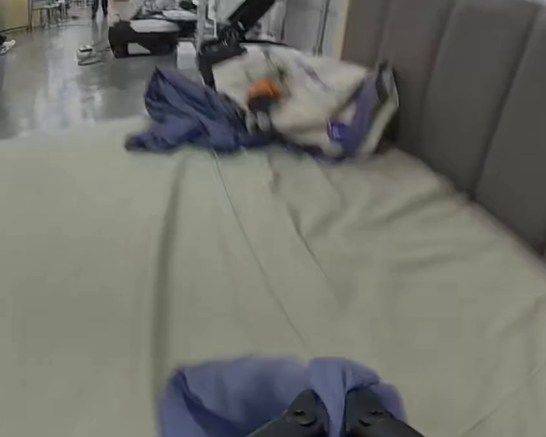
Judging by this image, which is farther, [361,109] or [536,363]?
[361,109]

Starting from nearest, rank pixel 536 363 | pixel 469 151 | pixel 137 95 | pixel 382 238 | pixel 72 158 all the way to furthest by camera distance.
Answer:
1. pixel 536 363
2. pixel 382 238
3. pixel 469 151
4. pixel 72 158
5. pixel 137 95

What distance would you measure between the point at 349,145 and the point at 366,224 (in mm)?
204

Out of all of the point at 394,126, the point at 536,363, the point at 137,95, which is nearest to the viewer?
the point at 536,363

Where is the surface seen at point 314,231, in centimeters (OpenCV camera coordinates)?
(5.1, 1.6, 45.3)

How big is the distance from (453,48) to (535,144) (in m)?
0.212

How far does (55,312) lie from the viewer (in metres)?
0.322

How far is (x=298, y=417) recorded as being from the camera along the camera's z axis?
85 millimetres

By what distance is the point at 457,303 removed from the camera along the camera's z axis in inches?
14.04

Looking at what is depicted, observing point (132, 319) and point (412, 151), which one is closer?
point (132, 319)

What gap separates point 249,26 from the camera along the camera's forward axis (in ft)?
7.139

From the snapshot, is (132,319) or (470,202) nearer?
(132,319)

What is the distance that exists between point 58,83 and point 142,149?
2.874 metres

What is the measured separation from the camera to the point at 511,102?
0.422 meters

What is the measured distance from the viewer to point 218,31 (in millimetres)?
2207

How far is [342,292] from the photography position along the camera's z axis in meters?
0.367

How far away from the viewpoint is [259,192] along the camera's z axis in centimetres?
52.1

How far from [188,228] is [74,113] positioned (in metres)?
2.176

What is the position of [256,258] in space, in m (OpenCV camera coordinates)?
(-0.019, 0.044, 0.406)

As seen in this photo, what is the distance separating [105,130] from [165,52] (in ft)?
10.536

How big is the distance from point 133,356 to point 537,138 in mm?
538

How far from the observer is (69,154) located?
606 mm

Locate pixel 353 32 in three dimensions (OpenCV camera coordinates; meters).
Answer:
(0.166, -0.420, 0.737)
